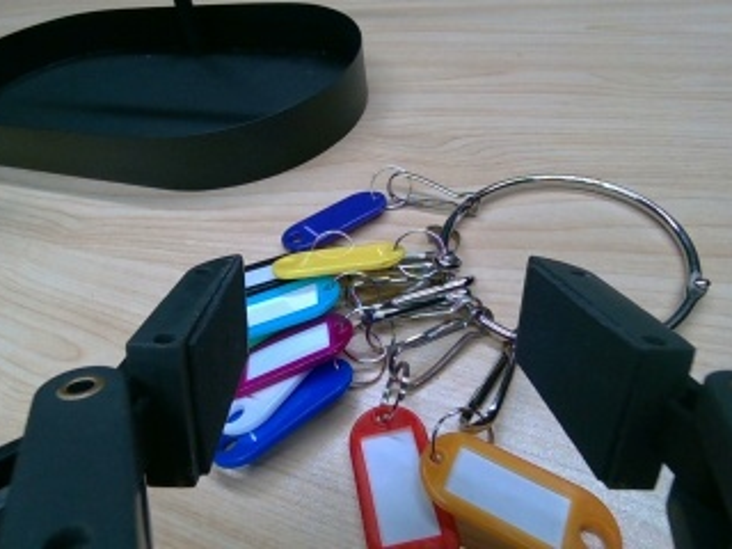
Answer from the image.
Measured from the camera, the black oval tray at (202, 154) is 22.0 cm away.
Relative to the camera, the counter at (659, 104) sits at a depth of 24.1 cm.
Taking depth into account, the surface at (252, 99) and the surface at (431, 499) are 24.8 cm apart.
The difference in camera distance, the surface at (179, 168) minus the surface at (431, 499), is 10.4 cm.
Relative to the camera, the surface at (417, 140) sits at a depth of 24.3 cm.
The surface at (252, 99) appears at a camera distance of 29.3 cm.
